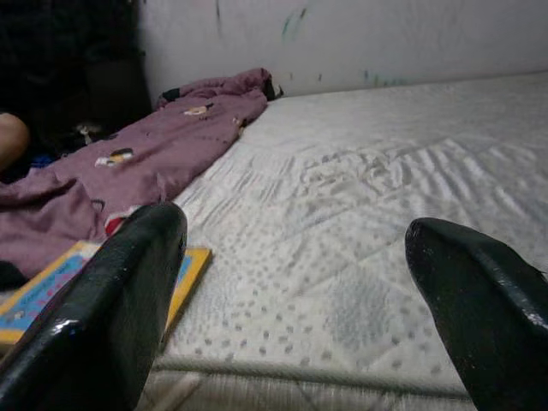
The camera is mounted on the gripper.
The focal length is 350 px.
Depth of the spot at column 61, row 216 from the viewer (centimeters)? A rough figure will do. 47 cm.
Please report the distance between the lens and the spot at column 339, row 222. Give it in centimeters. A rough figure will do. 45 cm.
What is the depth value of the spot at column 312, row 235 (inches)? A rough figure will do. 17 in.
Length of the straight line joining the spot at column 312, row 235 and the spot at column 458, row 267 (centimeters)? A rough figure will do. 36 cm.
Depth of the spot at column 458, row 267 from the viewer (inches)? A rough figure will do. 3 in.
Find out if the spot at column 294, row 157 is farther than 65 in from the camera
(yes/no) No.
